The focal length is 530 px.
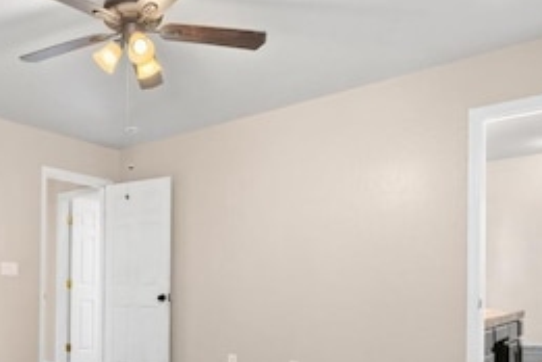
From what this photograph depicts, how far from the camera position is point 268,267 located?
449 centimetres

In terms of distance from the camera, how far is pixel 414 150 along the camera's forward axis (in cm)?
410

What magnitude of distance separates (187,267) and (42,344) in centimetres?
155

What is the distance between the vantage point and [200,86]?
13.4ft

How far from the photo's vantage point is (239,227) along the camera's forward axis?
4.71 metres

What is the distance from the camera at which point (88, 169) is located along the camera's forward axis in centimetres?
521

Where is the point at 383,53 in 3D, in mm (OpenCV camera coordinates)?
(626, -744, 3804)

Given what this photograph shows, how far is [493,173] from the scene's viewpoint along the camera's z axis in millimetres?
7081

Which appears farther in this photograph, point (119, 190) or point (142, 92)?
point (119, 190)

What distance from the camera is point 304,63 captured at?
3844 mm

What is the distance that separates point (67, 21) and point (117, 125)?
191cm

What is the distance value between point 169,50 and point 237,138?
149cm

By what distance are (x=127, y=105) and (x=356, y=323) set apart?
96.8 inches

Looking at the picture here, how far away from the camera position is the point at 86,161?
205 inches

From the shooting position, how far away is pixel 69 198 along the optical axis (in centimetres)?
625

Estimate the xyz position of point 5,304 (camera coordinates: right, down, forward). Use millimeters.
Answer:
(-2293, 1042, 4120)

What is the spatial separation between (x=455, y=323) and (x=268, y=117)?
214 cm

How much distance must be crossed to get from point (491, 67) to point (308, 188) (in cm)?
136

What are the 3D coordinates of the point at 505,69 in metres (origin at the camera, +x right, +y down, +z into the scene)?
(1.35, -0.62, 3.93)

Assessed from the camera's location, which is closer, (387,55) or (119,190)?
(387,55)

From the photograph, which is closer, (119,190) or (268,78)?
(268,78)
